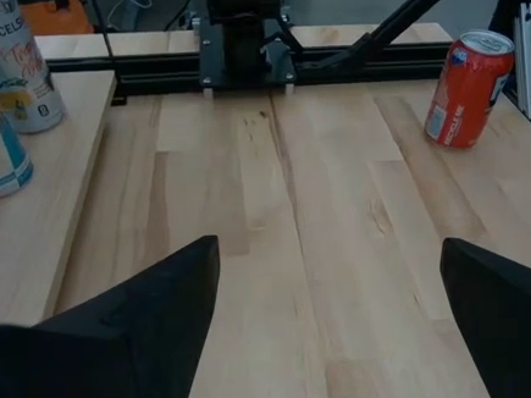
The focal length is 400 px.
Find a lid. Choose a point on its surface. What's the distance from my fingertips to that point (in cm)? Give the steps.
Where the fingertips would meet: pixel (342, 259), depth ~ 11.0 cm
Lid: pixel (488, 42), depth ~ 39.7 cm
Ahead = object depth - fingertip depth = 39.7 - 11.0 = 28.7 cm
Right of the fingertips ~ 17.5 cm
Down from the fingertips ~ -17.0 cm
Distance = sqrt(ahead**2 + right**2 + down**2) = sqrt(28.7**2 + 17.5**2 + (-17.0)**2) = 37.7 cm
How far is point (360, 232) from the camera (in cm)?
37.7
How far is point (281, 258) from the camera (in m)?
0.353
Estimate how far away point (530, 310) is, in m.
0.073
